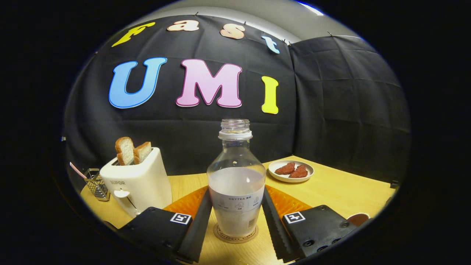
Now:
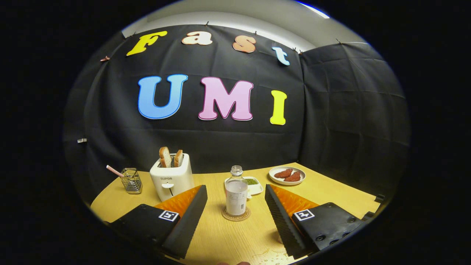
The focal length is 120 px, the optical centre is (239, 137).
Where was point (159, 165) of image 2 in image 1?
[115, 163]
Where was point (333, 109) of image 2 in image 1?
[327, 98]
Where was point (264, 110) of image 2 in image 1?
[254, 98]
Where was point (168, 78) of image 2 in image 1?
[145, 62]
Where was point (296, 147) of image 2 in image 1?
[290, 139]
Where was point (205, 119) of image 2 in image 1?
[184, 105]
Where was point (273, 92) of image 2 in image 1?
[263, 78]
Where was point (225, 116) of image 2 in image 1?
[209, 102]
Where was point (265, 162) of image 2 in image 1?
[258, 156]
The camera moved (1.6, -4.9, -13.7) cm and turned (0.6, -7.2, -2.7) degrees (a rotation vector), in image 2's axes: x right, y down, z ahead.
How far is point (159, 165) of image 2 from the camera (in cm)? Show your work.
Same point in image 1: (115, 163)
Lens distortion: too large to triangulate
Depth: about 31.1 cm
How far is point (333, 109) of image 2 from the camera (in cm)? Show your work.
Same point in image 1: (327, 98)
Lens distortion: too large to triangulate
Depth: about 77.9 cm
